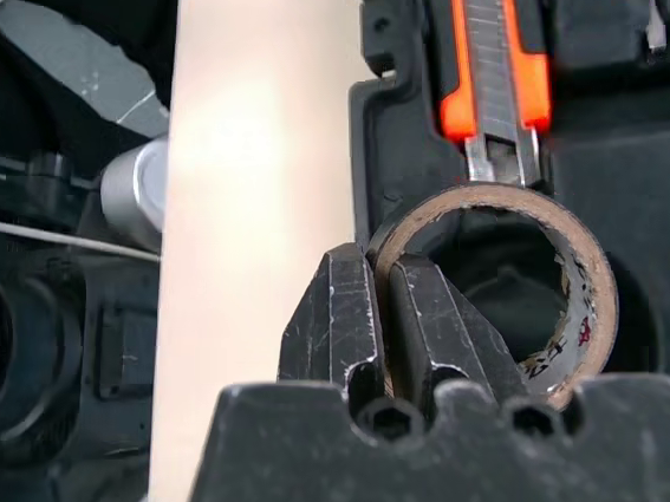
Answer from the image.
Q: What's the range from the camera to pixel (603, 302)?
(A) 16 mm (B) 50 mm (C) 28 mm (D) 89 mm
A: (D)
Q: Is pixel (318, 350) more in the foreground than pixel (106, 379)?
(A) No (B) Yes
A: (B)
Q: How far into the scene is pixel (115, 388), counting from the camera?
(A) 262 mm (B) 131 mm
A: (A)
Q: Q: distance between pixel (603, 302) and pixel (106, 379)?
(A) 252 mm (B) 133 mm
A: (A)
